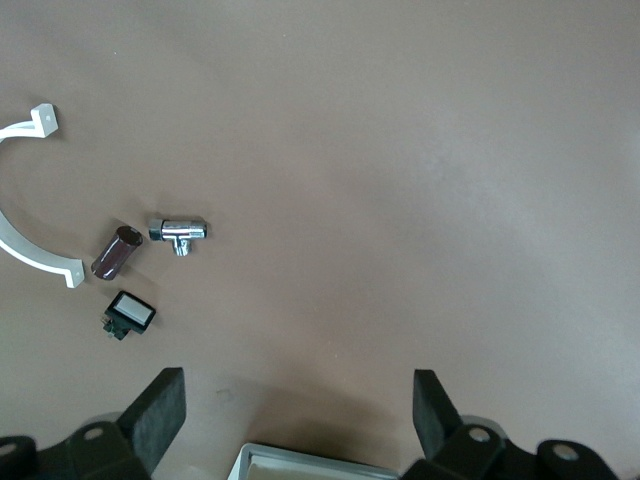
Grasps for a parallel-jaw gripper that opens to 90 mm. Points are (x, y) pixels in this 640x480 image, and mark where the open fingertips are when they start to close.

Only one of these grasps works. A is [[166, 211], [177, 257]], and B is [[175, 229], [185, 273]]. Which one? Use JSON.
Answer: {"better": "A", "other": "finger_hits_object"}

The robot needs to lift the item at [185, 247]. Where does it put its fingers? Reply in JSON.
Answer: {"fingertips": [[179, 211], [183, 258]]}

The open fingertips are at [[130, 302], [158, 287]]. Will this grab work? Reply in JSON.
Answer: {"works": false, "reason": "finger_hits_object"}

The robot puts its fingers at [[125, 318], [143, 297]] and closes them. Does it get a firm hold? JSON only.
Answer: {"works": true}

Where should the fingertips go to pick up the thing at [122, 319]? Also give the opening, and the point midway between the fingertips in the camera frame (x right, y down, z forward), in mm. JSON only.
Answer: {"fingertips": [[111, 287], [155, 327]], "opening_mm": 73, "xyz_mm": [-232, 78, 473]}

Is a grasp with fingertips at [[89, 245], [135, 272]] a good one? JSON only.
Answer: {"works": true}

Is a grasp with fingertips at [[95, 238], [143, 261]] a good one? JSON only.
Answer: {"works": true}

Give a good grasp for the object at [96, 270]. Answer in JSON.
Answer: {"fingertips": [[100, 238], [138, 262]]}

